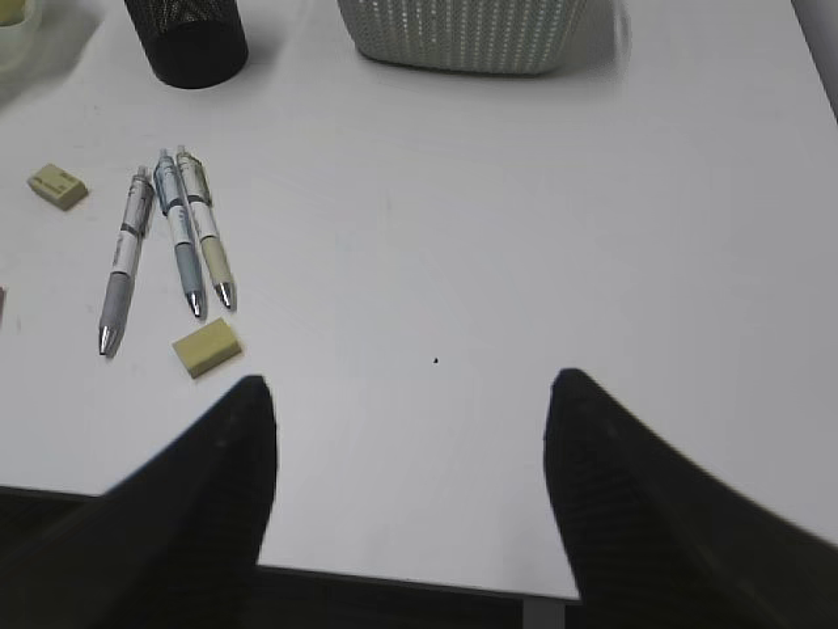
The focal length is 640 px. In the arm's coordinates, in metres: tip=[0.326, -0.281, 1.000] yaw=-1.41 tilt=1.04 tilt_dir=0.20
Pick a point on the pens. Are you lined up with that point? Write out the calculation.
Pens: at (181, 239)
Where the gripper would land if it went straight down: (439, 613)
Gap right in the image ≈ -0.148 m
Gap up in the image ≈ 0.204 m
Image right, in the arm's axes = (cos(yaw), sin(yaw)) = (cos(-1.41), sin(-1.41)) = (0.160, -0.987)
Image up, in the arm's axes = (-sin(yaw), cos(yaw)) = (0.987, 0.160)
Move = gap right × image right + gap up × image up = -0.148 × (0.160, -0.987) + 0.204 × (0.987, 0.160) = (0.178, 0.179) m
Target = tip + move = (0.326, -0.281) + (0.178, 0.179) = (0.504, -0.102) m
Distance to move = √(0.178² + 0.179²) = 0.252 m
Lined up (within 0.02 m)? 0.252 ≥ 0.02, so no
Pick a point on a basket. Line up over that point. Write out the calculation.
Basket: at (458, 32)
Where the gripper would land if it went straight down: (439, 613)
Gap right in the image ≈ 0.027 m
Gap up in the image ≈ 0.356 m
Image right, in the arm's axes = (cos(yaw), sin(yaw)) = (cos(-1.41), sin(-1.41)) = (0.160, -0.987)
Image up, in the arm's axes = (-sin(yaw), cos(yaw)) = (0.987, 0.160)
Move = gap right × image right + gap up × image up = 0.027 × (0.160, -0.987) + 0.356 × (0.987, 0.160) = (0.356, 0.030) m
Target = tip + move = (0.326, -0.281) + (0.356, 0.030) = (0.682, -0.251) m
Distance to move = √(0.356² + 0.030²) = 0.357 m
Already lined up (within 0.02 m)? 0.357 ≥ 0.02, so no
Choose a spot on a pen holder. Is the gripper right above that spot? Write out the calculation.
Pen holder: at (190, 39)
Where the gripper would land if it went straight down: (439, 613)
Gap right in the image ≈ -0.158 m
Gap up in the image ≈ 0.354 m
Image right, in the arm's axes = (cos(yaw), sin(yaw)) = (cos(-1.41), sin(-1.41)) = (0.160, -0.987)
Image up, in the arm's axes = (-sin(yaw), cos(yaw)) = (0.987, 0.160)
Move = gap right × image right + gap up × image up = -0.158 × (0.160, -0.987) + 0.354 × (0.987, 0.160) = (0.324, 0.213) m
Target = tip + move = (0.326, -0.281) + (0.324, 0.213) = (0.650, -0.068) m
Distance to move = √(0.324² + 0.213²) = 0.388 m
Lined up (within 0.02 m)? 0.388 ≥ 0.02, so no
